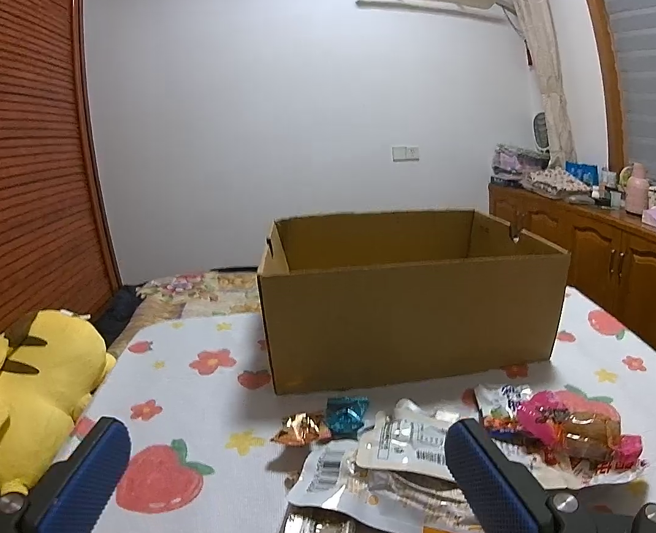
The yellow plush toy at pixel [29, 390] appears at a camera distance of 46 cm.
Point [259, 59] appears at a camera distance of 190 cm.
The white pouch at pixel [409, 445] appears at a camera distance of 22 cm.
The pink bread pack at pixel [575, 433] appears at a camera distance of 22 cm.
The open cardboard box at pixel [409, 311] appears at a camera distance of 32 cm.
